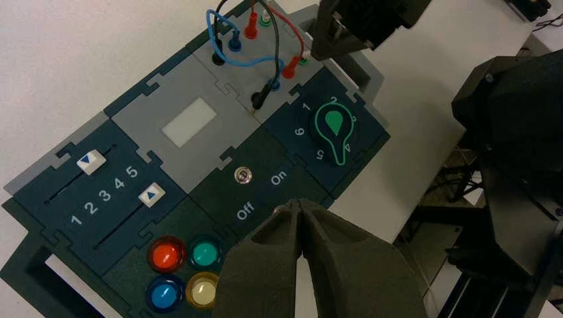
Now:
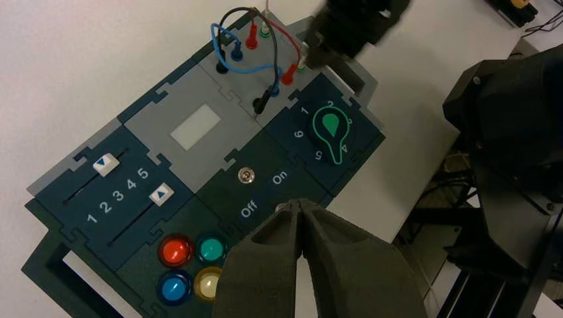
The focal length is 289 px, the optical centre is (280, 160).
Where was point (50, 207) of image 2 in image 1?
[30, 208]
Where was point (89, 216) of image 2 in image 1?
[73, 218]
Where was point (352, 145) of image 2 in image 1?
[355, 144]
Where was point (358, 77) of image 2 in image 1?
[364, 72]
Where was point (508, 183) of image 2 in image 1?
[516, 186]
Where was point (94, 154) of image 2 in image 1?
[79, 150]
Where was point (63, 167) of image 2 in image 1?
[44, 164]
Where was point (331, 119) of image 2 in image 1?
[335, 116]
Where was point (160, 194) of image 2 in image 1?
[150, 195]
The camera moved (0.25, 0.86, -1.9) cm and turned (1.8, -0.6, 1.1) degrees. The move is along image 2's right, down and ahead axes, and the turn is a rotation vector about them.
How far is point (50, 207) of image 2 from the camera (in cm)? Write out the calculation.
Same point in image 1: (30, 208)
Lens distortion: small
Without the rotation = (30, 208) rotated by (-1.8, 0.6, -1.1) degrees = (35, 222)
Shift in x = 35 − 50 = -15 px
Pixels from centre = 35 − 280 = -245 px
Depth = (focal length × move right − pixels from centre × move ahead) ÷ shift = (289 × 0.25 − (-245) × (-1.9)) ÷ (-15) = (72.25 − 465.5) ÷ (-15) = -393.25 ÷ (-15) = 26.2 cm
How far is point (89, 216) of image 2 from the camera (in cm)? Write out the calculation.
Same point in image 1: (73, 218)
Lens distortion: small
Without the rotation = (73, 218) rotated by (-1.8, 0.6, -1.1) degrees = (77, 231)
Shift in y = 231 − 216 = 15 px
Pixels from centre = 231 − 160 = 71 px
Depth = (focal length × move down − pixels from centre × move ahead) ÷ shift = (289 × 0.86 − 71 × (-1.9)) ÷ 15 = (248.54 − (-134.9)) ÷ 15 = 383.44 ÷ 15 = 25.6 cm
